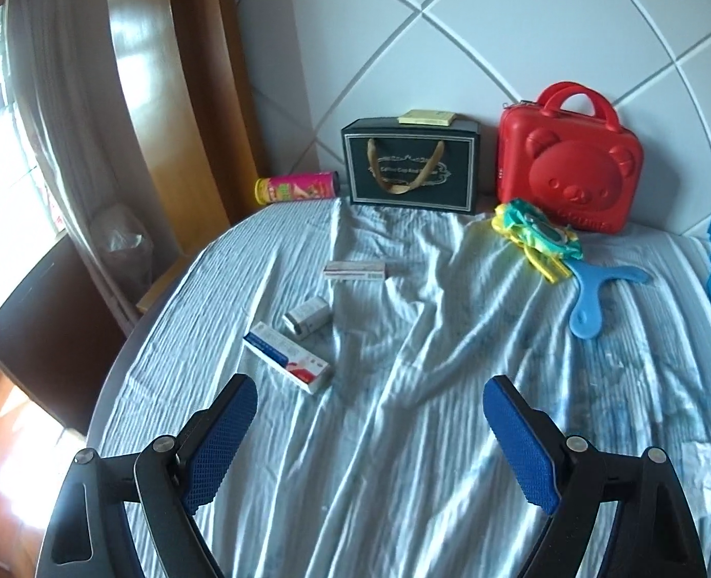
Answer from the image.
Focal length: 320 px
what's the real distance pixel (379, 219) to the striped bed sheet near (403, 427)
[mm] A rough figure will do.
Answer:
421
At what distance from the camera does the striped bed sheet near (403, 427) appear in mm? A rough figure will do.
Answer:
309
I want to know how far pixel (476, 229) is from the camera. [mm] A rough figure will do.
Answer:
554
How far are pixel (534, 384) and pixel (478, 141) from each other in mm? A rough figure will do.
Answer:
420
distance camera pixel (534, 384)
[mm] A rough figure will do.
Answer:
315
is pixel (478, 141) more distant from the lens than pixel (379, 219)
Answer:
no
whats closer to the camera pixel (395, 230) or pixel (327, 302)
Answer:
pixel (327, 302)
